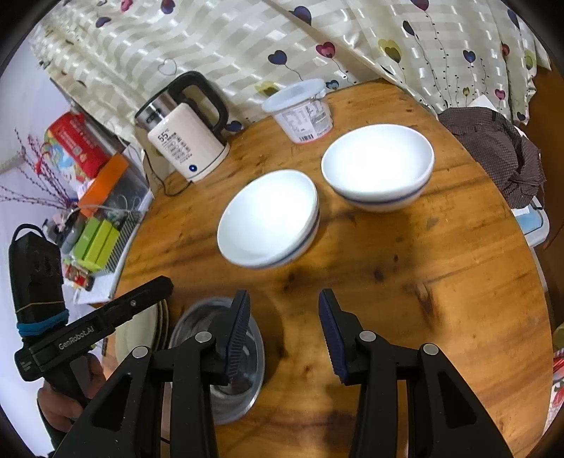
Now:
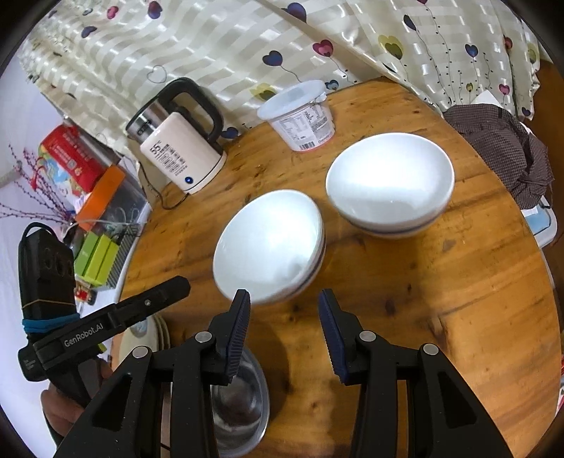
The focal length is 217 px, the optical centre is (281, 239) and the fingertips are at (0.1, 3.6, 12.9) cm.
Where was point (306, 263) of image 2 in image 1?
[300, 232]
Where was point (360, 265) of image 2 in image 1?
[350, 239]
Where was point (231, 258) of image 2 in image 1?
[233, 232]
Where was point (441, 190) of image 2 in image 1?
[423, 169]
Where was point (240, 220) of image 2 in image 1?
[242, 199]
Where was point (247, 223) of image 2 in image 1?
[248, 200]
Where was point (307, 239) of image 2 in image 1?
[303, 211]
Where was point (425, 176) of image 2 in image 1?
[410, 159]
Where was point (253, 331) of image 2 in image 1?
[251, 300]
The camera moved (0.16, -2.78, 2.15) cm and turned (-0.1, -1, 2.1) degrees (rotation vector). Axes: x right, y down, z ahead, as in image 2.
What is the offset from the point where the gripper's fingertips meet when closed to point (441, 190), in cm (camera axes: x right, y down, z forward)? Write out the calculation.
Same point in image 1: (423, 169)
Lens distortion: too large to triangulate
Depth by eye ≈ 13.1 cm
Right of the camera ≈ 12.3 cm
Down from the camera ≈ -3.8 cm
From the fingertips = (right, down, depth) - fingertips = (12.3, -3.8, 13.1) - (0.1, 3.6, 12.9) = (12.2, -7.4, 0.2) cm
Between the fingers? no
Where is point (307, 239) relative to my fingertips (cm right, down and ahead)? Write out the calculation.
Same point in image 1: (303, 211)
Lens distortion: small
Without the rotation = (303, 211) rotated by (0.1, 1, -2.1) degrees = (306, 210)
Parallax in y = 210 - 239 = -29 px
Pixels from centre = 210 - 239 = -29 px
Depth = (focal length × move down - pixels from centre × move ahead) / parallax = (217 × (-2.78) - (-29) × 2.15) / (-29) = (-603.26 - (-62.35)) / (-29) = -540.91 / (-29) = 18.7 cm
Right of the camera = (x - centre x) × depth / focal length = (307 - 281) × 18.7 / 217 = 2.2 cm
Down from the camera = (y - centre y) × depth / focal length = (239 - 239) × 18.7 / 217 = 0.0 cm
From the fingertips = (right, down, depth) - fingertips = (2.2, 0.0, 18.7) - (0.1, 3.6, 12.9) = (2.1, -3.6, 5.8) cm
Between the fingers? no
